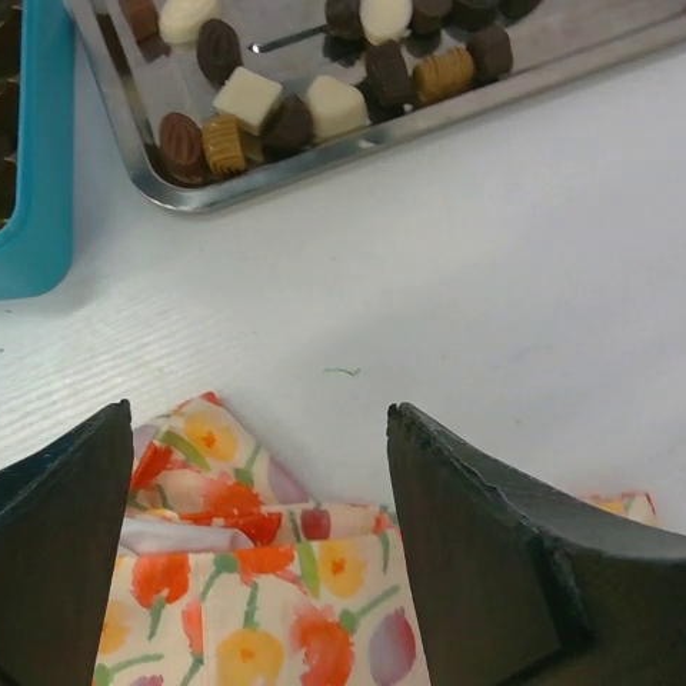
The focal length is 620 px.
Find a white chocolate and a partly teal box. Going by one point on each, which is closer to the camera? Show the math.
White chocolate: pixel (247, 96), depth: about 32.0 cm
Partly teal box: pixel (12, 265), depth: about 28.2 cm
Depths: 28.2 < 32.0
Closer: partly teal box
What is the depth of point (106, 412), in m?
0.136
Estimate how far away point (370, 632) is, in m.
0.247
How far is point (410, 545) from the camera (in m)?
0.123
